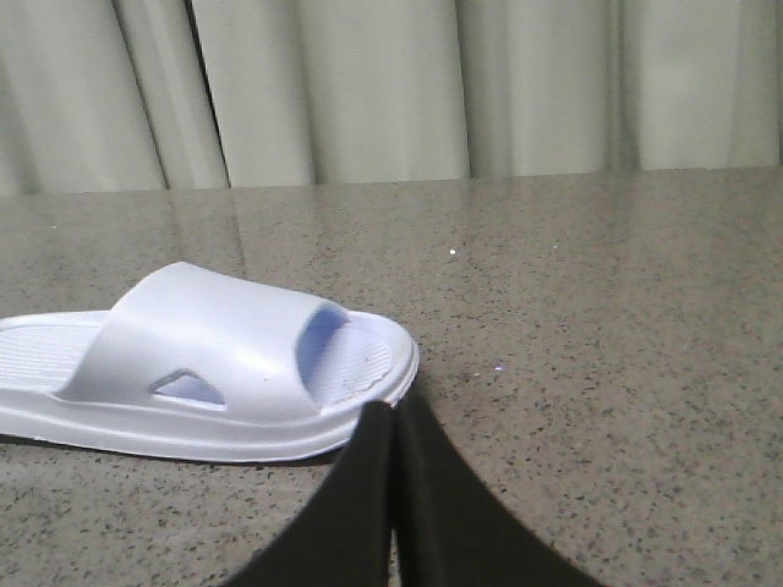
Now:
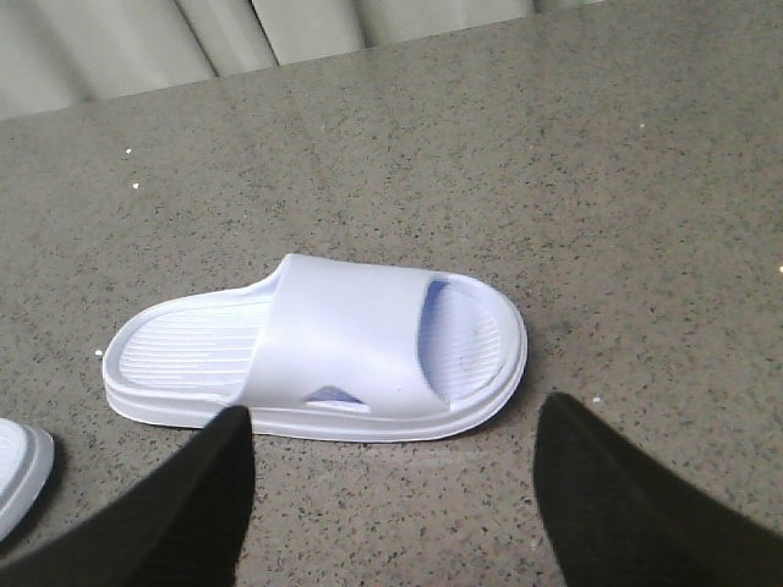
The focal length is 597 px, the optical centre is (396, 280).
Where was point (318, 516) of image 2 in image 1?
[127, 533]
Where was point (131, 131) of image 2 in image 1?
[64, 214]
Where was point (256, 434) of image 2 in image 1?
[83, 448]
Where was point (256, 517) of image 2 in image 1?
[46, 532]
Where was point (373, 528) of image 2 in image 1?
[193, 548]
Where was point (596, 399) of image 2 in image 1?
[486, 436]
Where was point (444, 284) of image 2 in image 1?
[343, 321]
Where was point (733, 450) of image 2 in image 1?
[632, 488]
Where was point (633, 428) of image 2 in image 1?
[523, 463]
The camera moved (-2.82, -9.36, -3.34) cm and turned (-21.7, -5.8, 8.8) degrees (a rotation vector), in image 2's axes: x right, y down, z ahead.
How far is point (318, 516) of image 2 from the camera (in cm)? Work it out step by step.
Match in image 1: (127, 533)
Lens distortion: small
With the camera's turn undone = (127, 533) rotated by (21.7, 5.8, -8.8) degrees = (237, 318)
Shift in y = 318 − 516 = -198 px
Pixels from centre = 318 − 280 = 38 px
Depth = (focal length × move down − pixels from centre × move ahead) / shift = (597 × (-9.36) − 38 × (-3.34)) / (-198) = (-5587.92 − (-126.92)) / (-198) = -5461 / (-198) = 27.6 cm
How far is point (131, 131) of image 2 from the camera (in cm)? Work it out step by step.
Match in image 1: (64, 214)
Lens distortion: small
With the camera's turn undone = (64, 214) rotated by (21.7, 5.8, -8.8) degrees = (86, 27)
Shift in y = 27 − 131 = -104 px
Pixels from centre = 27 − 280 = -253 px
Depth = (focal length × move down − pixels from centre × move ahead) / shift = (597 × (-9.36) − (-253) × (-3.34)) / (-104) = (-5587.92 − 845.02) / (-104) = -6432.94 / (-104) = 61.9 cm
